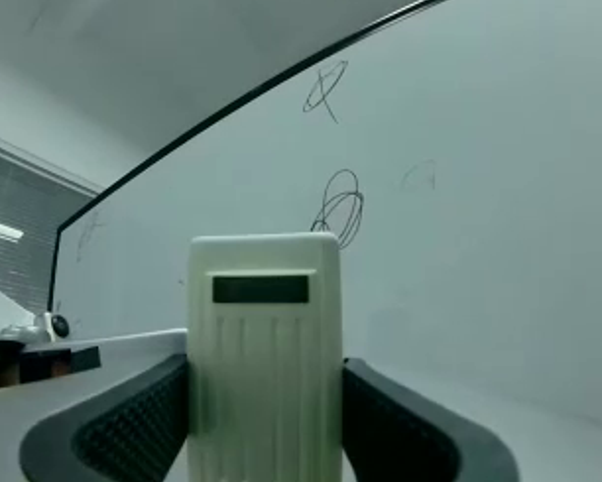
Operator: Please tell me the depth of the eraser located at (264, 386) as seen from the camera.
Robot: ~95mm.
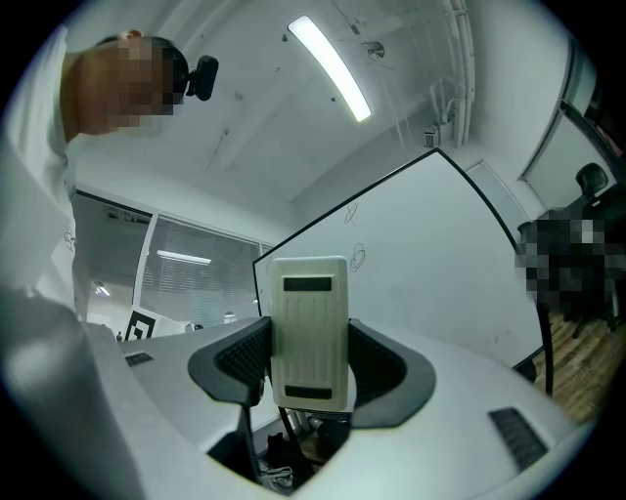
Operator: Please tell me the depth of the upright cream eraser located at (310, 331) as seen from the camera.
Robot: ~90mm.
